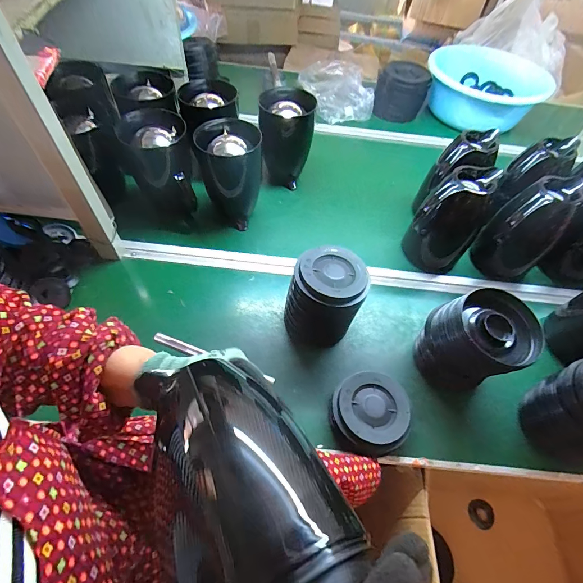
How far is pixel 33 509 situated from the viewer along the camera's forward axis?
220 millimetres

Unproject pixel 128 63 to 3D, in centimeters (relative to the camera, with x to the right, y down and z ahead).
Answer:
(-45.5, -63.7, 92.3)

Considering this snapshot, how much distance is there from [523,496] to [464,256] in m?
0.631

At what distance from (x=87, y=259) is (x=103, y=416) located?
17.76 inches

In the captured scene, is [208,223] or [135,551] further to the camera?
[208,223]

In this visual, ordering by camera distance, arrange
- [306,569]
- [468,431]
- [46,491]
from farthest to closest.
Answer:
[468,431] → [46,491] → [306,569]

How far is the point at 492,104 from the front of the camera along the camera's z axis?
1009 millimetres

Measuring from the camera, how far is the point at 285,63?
1559 mm

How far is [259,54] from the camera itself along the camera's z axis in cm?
156.5

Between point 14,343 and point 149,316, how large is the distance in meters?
0.297

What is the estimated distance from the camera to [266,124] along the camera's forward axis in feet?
2.398

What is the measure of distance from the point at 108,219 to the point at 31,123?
0.194 meters

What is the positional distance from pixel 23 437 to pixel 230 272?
46.8cm

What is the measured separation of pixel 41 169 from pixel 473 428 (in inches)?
32.22

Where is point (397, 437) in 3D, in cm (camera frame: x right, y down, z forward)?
(15.4, 21.1, 48.0)

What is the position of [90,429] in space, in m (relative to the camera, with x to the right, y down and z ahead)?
(-0.198, 0.136, 0.324)

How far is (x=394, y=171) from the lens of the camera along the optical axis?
0.924 meters

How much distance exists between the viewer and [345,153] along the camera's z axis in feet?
3.093

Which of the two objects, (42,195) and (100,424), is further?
(42,195)

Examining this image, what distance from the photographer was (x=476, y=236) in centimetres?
66.8

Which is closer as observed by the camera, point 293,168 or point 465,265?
point 465,265

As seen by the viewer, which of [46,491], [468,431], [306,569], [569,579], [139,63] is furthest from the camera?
[139,63]

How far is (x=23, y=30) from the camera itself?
19.88 inches
